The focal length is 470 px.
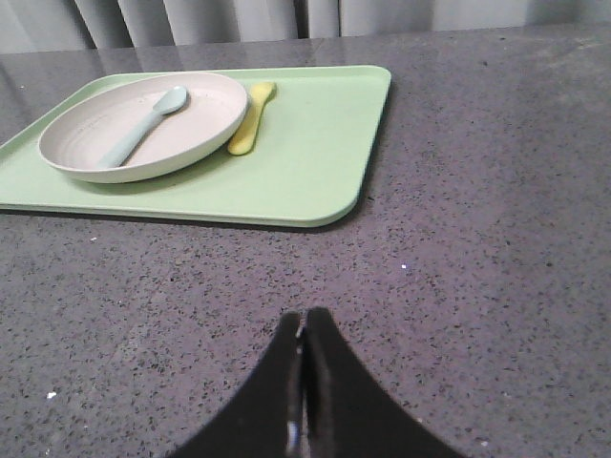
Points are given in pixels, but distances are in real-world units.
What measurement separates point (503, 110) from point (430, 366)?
28.2 centimetres

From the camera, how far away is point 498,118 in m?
0.416

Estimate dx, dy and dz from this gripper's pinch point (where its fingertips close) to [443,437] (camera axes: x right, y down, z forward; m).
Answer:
(0.059, 0.065, 0.093)

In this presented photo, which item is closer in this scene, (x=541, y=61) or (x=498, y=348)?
(x=498, y=348)

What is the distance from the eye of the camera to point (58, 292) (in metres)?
0.317

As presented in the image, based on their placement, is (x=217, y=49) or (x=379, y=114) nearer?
(x=379, y=114)

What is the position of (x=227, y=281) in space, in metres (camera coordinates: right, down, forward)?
(-0.048, 0.041, 0.304)

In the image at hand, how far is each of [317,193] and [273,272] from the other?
0.085m

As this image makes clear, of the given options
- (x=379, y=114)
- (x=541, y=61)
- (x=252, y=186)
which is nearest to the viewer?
(x=252, y=186)

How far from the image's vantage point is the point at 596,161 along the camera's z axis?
349 mm

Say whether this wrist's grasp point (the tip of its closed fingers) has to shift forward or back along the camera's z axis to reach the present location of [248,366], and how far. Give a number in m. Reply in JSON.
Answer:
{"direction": "forward", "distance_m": 0.134}

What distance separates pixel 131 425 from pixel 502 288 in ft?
0.691

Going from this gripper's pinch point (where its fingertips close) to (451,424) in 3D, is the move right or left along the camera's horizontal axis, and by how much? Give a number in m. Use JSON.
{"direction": "right", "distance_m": 0.064}

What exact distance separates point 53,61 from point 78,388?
62.4cm

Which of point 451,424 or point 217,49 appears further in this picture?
point 217,49

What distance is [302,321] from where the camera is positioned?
0.249m

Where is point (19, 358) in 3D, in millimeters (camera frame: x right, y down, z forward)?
(-165, 82, 277)

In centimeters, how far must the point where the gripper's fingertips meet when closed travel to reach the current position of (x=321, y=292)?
16.9

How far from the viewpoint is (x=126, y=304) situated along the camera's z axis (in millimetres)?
299

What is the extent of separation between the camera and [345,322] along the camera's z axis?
265 mm

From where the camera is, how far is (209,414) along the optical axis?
233 millimetres

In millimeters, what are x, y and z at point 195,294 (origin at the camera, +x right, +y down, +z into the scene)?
(-68, 48, 298)

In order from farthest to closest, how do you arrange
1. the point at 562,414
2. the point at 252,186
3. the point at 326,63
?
the point at 326,63 > the point at 252,186 > the point at 562,414

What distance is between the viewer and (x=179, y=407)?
0.780ft

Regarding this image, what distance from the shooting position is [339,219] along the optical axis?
33.6 cm

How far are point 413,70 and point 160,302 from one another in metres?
0.380

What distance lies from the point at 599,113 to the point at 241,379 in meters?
0.366
